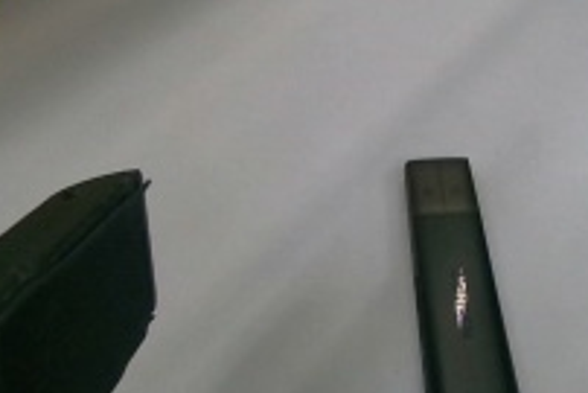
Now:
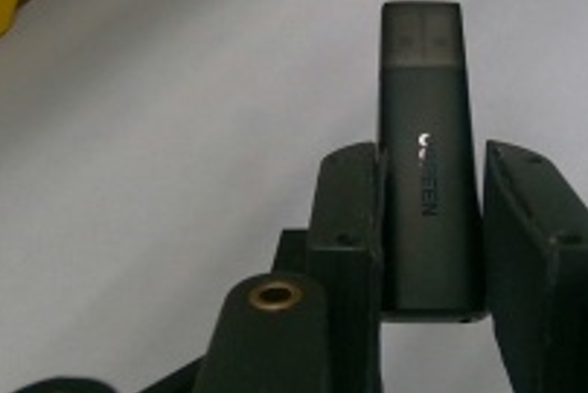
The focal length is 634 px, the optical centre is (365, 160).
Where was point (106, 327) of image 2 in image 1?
hidden
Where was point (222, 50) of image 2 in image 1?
[222, 59]
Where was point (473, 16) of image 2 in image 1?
[508, 36]
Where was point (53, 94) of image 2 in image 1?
[23, 98]
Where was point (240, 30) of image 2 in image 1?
[243, 38]
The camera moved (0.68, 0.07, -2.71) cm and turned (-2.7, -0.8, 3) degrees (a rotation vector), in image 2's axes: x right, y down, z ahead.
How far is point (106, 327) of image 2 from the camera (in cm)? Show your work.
Match in image 1: hidden, so can't triangulate
Depth by eye: about 16.0 cm
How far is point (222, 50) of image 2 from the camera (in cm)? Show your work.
Match in image 1: (222, 59)
Lens distortion: small
Without the rotation = (222, 59) rotated by (2.7, 0.8, -3) degrees = (224, 36)
Disparity in y = 36 - 50 = -14 px
Pixels from centre = 36 - 160 = -124 px
Depth = (focal length * move down - pixels from centre * move ahead) / disparity = (634 * 0.07 - (-124) * (-2.71)) / (-14) = (44.38 - 336.04) / (-14) = -291.66 / (-14) = 20.8 cm
